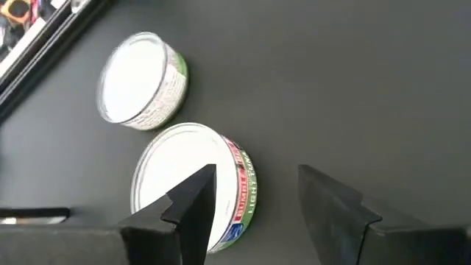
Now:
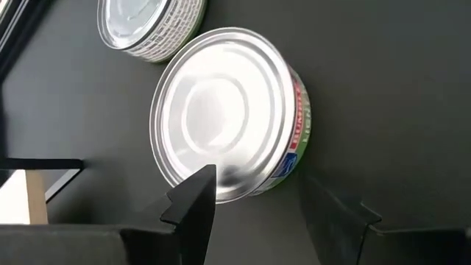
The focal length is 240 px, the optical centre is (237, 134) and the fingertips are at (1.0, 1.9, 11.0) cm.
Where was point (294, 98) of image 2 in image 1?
[237, 178]
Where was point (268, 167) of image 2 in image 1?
[219, 231]
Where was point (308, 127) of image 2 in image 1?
[253, 202]
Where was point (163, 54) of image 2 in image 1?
[149, 126]
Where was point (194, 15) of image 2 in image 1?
[177, 99]
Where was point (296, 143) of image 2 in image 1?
[241, 215]
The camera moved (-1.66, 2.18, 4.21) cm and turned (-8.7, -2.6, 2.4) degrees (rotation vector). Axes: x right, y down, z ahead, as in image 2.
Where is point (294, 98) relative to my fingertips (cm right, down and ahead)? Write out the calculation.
Match in image 1: (237, 178)
Lens distortion: small
Without the rotation = (237, 178) rotated by (8.7, 2.6, -2.4) degrees = (249, 141)
Disparity in x = 249 − 294 = -45 px
Pixels from centre = 249 − 237 = 12 px
Depth = (focal length × move right − pixels from centre × move ahead) ÷ disparity = (240 × (-1.66) − 12 × 4.21) ÷ (-45) = (-398.4 − 50.52) ÷ (-45) = -448.92 ÷ (-45) = 10.0 cm
Right of the camera = (x − centre x) × depth ÷ focal length = (294 − 237) × 10.0 ÷ 240 = 2.4 cm
Down from the camera = (y − centre y) × depth ÷ focal length = (98 − 134) × 10.0 ÷ 240 = -1.5 cm
Offset = (right, down, depth) − fingertips = (2.4, -1.5, 10.0) − (1.0, 1.9, 11.0) = (1.4, -3.4, -1.0) cm
Is that point where the fingertips would close? no
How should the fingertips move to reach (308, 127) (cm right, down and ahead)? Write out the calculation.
Match in image 1: (253, 202)
Lens distortion: small
Without the rotation = (253, 202) rotated by (8.7, 2.6, -2.4) degrees = (265, 163)
Disparity in x = 265 − 308 = -43 px
Pixels from centre = 265 − 237 = 28 px
Depth = (focal length × move right − pixels from centre × move ahead) ÷ disparity = (240 × (-1.66) − 28 × 4.21) ÷ (-43) = (-398.4 − 117.88) ÷ (-43) = -516.28 ÷ (-43) = 12.0 cm
Right of the camera = (x − centre x) × depth ÷ focal length = (308 − 237) × 12.0 ÷ 240 = 3.5 cm
Down from the camera = (y − centre y) × depth ÷ focal length = (127 − 134) × 12.0 ÷ 240 = -0.3 cm
Offset = (right, down, depth) − fingertips = (3.5, -0.3, 12.0) − (1.0, 1.9, 11.0) = (2.5, -2.2, 1.0) cm
Is that point where the fingertips would close? no
